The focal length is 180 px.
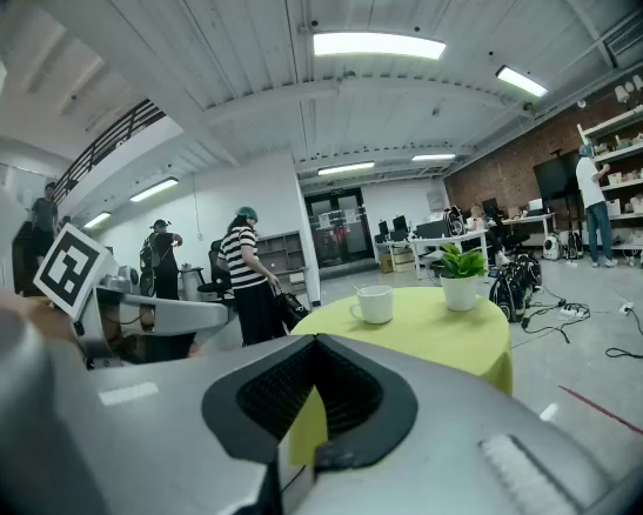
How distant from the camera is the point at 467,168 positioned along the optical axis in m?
3.67

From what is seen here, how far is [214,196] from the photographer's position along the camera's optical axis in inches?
111.50

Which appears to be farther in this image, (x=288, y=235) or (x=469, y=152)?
(x=469, y=152)

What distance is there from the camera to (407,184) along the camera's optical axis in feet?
15.47

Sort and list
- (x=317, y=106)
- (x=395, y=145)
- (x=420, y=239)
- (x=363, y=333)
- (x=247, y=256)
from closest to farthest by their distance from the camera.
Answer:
(x=363, y=333), (x=247, y=256), (x=317, y=106), (x=420, y=239), (x=395, y=145)

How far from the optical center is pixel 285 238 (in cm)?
277.8

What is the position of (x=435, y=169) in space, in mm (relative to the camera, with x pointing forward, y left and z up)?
(4447, -3434, 2576)

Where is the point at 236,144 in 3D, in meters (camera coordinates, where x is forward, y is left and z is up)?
(2.381, 1.367, 1.831)

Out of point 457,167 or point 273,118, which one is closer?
point 273,118

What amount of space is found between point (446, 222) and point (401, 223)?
141.0 centimetres

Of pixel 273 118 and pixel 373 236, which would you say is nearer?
pixel 273 118

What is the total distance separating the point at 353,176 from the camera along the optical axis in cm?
445.5

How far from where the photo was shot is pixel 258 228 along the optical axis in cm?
284.8

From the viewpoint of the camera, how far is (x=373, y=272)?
4.50 m

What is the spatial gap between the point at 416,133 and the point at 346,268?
361.8 cm

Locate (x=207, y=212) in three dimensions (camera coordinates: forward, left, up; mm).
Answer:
(2833, 2084, 813)

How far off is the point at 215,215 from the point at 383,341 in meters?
3.33

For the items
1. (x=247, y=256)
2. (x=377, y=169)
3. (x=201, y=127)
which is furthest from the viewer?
(x=377, y=169)

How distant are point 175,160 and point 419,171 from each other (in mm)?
5828

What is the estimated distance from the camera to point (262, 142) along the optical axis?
2542 millimetres

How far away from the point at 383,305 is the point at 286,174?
2.97 m

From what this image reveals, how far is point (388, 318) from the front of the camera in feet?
1.57

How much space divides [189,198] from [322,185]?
323.4 centimetres
